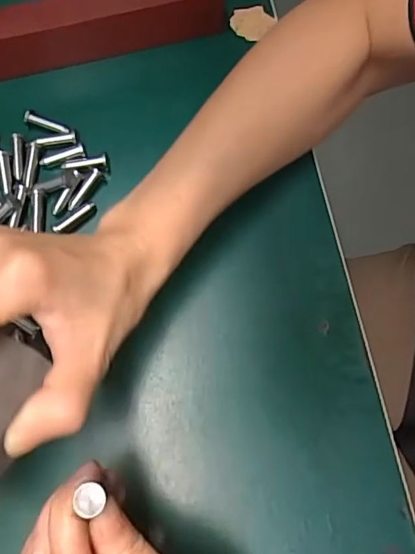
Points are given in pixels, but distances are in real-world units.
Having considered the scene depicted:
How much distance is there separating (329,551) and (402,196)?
466mm

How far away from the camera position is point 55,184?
30.2 centimetres

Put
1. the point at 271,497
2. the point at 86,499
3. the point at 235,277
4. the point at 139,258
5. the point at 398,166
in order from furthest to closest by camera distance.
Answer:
the point at 398,166 > the point at 235,277 > the point at 271,497 > the point at 139,258 > the point at 86,499

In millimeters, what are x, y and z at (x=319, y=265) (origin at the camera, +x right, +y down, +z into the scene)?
(65, -7, 301)

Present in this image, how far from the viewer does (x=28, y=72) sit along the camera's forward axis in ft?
1.097

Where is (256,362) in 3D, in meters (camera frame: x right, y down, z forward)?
(0.027, 0.047, 0.286)

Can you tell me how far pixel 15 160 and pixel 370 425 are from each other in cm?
25.9

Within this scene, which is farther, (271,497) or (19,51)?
(19,51)

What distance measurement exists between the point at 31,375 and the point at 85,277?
0.147 ft

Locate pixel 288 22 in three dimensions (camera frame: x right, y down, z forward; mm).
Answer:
(47, -147, 286)

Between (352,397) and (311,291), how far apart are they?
0.061m

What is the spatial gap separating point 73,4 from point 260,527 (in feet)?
1.041

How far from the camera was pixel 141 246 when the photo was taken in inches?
9.53

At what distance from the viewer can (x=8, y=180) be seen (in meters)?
0.308

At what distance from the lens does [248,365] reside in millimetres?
286

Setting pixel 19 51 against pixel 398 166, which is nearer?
pixel 19 51

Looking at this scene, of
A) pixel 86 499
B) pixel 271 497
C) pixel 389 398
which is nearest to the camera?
pixel 86 499

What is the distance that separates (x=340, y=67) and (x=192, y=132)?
86mm

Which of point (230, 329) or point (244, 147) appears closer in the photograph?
point (244, 147)

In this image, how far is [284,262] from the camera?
0.303 m

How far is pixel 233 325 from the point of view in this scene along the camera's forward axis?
294 millimetres

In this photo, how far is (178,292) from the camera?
0.298 meters

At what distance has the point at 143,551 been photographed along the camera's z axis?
20.2 centimetres
